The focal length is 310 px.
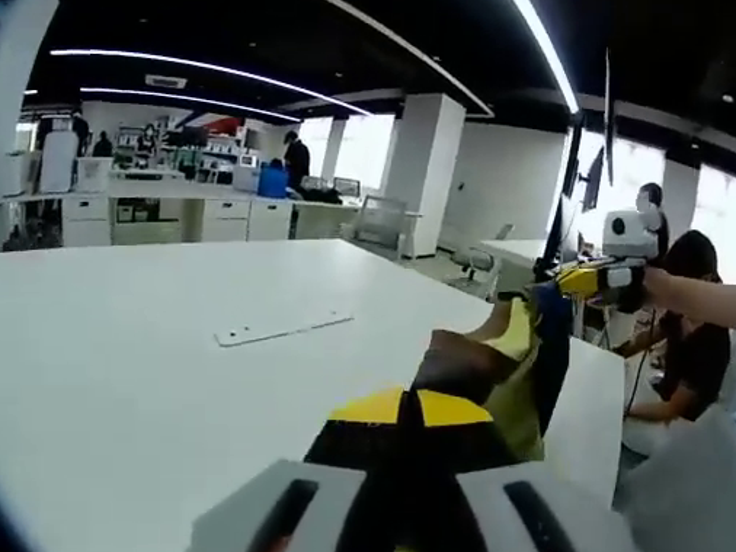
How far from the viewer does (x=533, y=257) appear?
211.1cm

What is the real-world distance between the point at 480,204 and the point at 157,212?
5.32m

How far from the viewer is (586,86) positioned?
249.2 centimetres

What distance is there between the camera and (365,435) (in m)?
0.09

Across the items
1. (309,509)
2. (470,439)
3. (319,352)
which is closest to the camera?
(309,509)

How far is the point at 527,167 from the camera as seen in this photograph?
434.0 cm

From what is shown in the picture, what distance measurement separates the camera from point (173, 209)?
3960 mm

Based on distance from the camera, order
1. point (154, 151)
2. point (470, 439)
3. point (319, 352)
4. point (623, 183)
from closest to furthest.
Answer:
point (470, 439) → point (319, 352) → point (623, 183) → point (154, 151)

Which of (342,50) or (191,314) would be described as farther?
(342,50)

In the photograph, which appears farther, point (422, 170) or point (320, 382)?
point (422, 170)

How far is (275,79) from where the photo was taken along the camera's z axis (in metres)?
4.31

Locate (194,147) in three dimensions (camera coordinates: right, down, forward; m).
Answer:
(-3.362, -2.323, 4.737)

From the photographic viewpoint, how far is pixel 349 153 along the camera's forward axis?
6.01 meters

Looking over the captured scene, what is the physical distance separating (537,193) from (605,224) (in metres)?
4.79

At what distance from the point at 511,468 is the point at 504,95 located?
16.442 feet

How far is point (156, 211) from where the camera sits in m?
3.82

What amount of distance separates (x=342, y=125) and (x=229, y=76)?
266.8cm

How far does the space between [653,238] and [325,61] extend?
4825mm

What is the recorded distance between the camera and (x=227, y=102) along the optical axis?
5.37m

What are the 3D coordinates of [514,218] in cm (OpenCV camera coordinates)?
(238.6, -93.6, 456.1)

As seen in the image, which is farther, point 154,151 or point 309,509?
point 154,151

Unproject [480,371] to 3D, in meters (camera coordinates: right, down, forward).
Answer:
(0.056, 0.049, 0.142)

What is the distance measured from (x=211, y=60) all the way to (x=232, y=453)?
528.5cm
